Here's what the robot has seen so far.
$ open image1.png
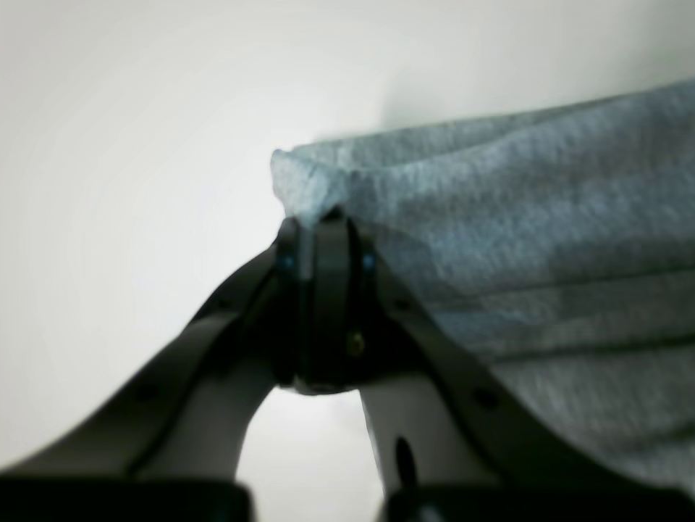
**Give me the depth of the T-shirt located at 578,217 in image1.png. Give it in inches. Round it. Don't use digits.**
Five inches

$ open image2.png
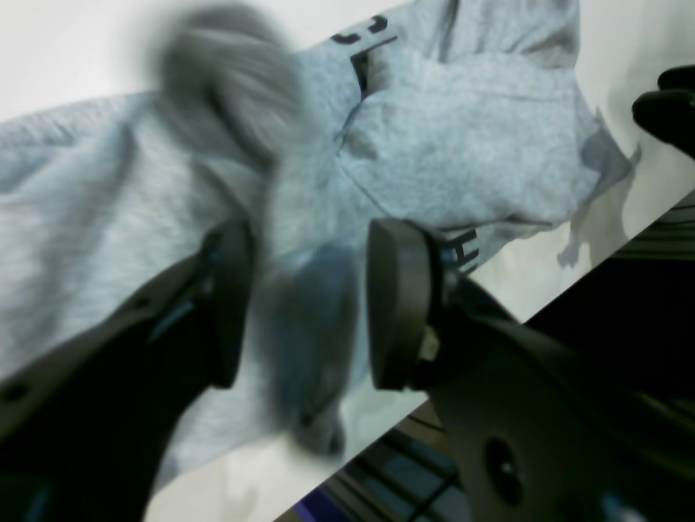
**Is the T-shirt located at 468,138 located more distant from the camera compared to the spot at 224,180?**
Yes

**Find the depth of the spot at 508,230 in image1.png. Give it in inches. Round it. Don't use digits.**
Five inches

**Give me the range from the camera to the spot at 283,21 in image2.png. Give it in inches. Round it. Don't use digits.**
Seven inches

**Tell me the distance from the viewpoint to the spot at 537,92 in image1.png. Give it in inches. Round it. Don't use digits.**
Six inches

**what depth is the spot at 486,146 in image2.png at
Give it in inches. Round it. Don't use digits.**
Eight inches

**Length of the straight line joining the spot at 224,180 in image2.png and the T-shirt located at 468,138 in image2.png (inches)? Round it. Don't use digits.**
Five inches

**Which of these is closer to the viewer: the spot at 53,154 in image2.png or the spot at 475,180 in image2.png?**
The spot at 53,154 in image2.png

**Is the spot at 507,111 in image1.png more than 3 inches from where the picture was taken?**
Yes

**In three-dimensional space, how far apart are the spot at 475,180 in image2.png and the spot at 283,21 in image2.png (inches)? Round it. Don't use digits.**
Five inches

